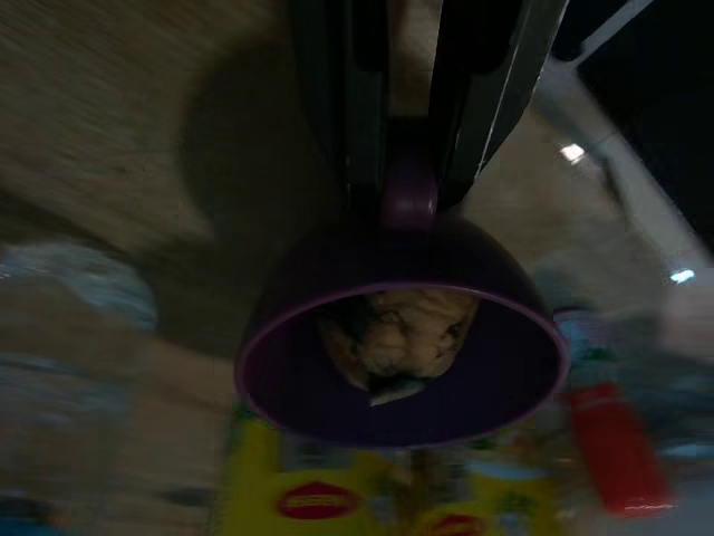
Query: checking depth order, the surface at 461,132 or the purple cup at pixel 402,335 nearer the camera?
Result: the surface at 461,132
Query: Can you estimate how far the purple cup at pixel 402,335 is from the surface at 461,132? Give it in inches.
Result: 2.8 inches
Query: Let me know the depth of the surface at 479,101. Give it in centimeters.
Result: 6.8 centimeters
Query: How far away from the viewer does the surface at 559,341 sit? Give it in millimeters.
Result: 105 millimeters
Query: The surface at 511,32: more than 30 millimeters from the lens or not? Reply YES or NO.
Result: YES
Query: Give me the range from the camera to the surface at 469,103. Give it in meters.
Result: 0.068 meters
